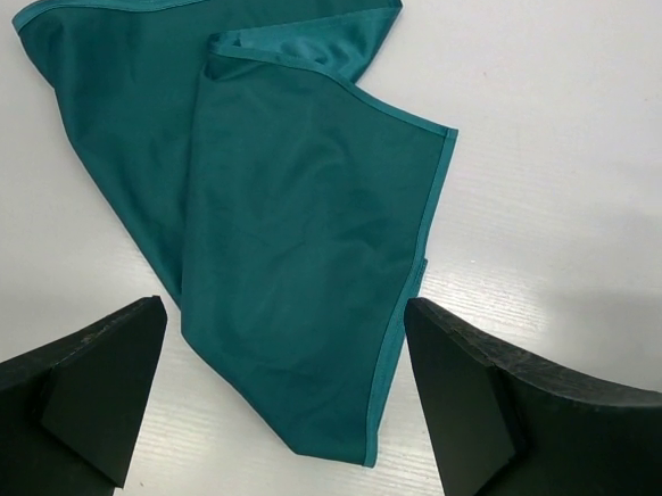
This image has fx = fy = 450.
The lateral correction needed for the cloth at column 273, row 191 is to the left.
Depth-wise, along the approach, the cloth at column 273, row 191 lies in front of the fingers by 0.181 meters.
